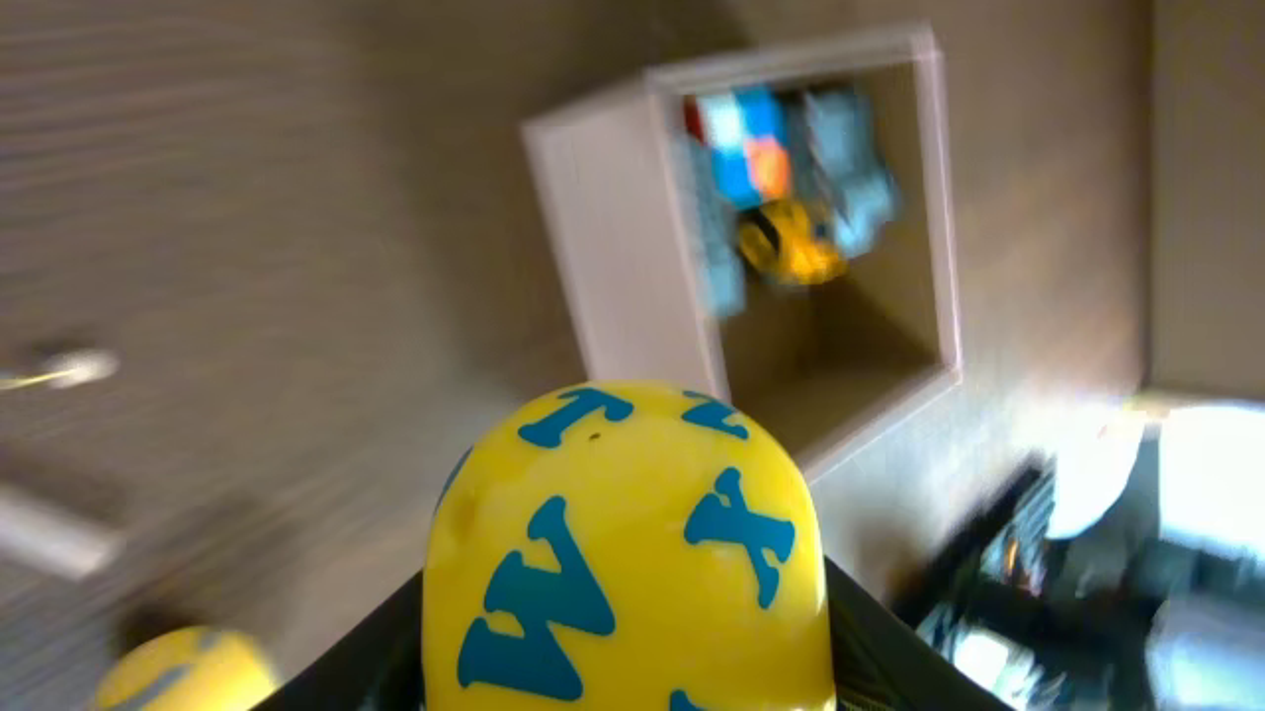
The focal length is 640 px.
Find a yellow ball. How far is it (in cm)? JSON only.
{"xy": [625, 583], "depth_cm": 6.8}
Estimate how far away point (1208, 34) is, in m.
0.74
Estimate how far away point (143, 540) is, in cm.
24.1
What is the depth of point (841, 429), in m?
0.34
